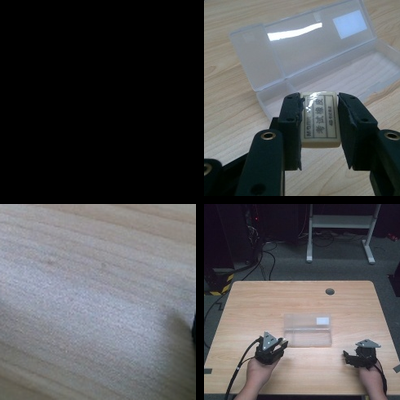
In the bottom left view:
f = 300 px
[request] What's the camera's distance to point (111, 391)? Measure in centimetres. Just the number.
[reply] 9.7
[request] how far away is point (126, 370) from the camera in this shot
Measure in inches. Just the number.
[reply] 4.0
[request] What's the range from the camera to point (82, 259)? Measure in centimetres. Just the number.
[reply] 11.4
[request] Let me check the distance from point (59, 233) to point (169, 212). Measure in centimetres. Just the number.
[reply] 4.8
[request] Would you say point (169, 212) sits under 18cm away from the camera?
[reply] yes
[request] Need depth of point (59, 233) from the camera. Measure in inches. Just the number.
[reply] 4.6
